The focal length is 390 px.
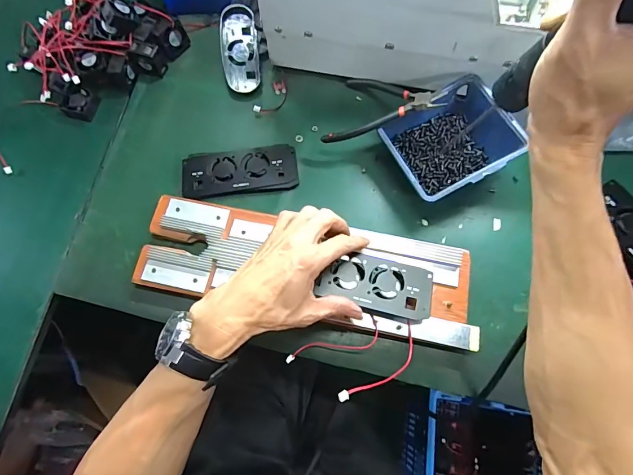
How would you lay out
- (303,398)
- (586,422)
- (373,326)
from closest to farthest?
1. (586,422)
2. (373,326)
3. (303,398)

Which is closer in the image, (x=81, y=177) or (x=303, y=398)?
(x=81, y=177)

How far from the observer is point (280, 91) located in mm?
542

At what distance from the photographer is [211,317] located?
0.339 meters

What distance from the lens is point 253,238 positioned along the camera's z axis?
45.1 centimetres

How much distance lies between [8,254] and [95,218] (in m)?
0.121

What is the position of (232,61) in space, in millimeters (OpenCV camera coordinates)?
(-118, -246, 532)

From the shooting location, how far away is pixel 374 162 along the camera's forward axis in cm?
50.7

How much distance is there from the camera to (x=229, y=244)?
1.459 ft

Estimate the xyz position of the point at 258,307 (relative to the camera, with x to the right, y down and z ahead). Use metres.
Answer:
(-0.052, 0.062, 0.339)

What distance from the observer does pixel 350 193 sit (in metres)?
0.497

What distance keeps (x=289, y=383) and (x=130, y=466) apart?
242 millimetres

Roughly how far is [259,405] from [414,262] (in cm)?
27.0

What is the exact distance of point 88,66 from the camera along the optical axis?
1.673ft

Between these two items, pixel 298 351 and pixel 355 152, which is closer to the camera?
pixel 298 351

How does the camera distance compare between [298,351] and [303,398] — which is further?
[303,398]

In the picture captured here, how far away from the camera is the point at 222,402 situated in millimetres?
490

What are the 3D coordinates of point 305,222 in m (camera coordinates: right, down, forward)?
(-0.011, -0.015, 0.382)

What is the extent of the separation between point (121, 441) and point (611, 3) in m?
0.453

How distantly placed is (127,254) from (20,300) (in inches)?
5.62

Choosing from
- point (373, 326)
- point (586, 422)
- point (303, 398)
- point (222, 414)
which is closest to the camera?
point (586, 422)

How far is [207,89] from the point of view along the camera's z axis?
54.2 cm

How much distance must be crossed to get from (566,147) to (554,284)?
0.096 m
